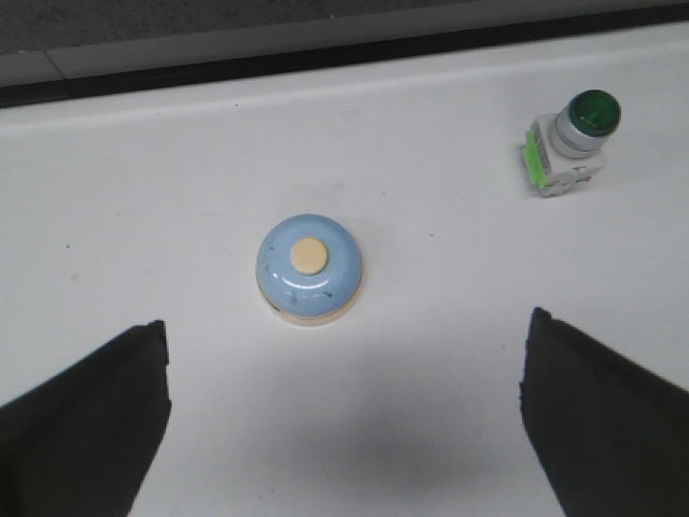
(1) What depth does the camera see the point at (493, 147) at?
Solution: 34.5 cm, roughly.
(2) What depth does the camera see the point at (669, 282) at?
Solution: 32.0 cm, roughly.
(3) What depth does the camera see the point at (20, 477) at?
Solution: 6.2 cm, roughly.
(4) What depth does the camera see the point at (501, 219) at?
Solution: 33.0 cm, roughly.
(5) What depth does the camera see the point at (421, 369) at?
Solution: 30.2 cm, roughly.
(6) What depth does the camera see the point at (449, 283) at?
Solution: 31.7 cm, roughly.
